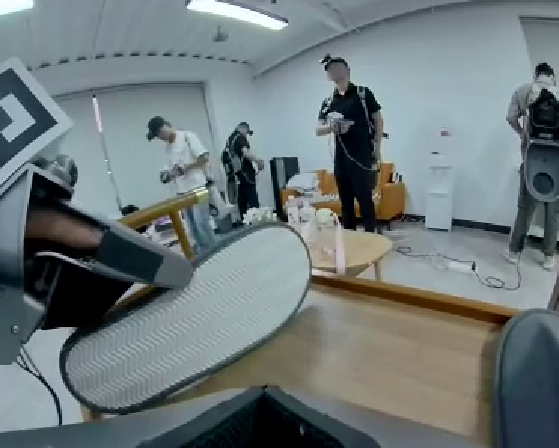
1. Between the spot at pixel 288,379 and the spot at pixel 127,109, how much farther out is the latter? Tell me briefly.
2.7 m farther.
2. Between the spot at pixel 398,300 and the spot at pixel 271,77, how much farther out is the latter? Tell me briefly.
3.7 m farther.
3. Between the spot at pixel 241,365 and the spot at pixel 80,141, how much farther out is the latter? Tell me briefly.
2.3 m farther.
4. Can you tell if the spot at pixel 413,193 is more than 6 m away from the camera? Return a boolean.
False
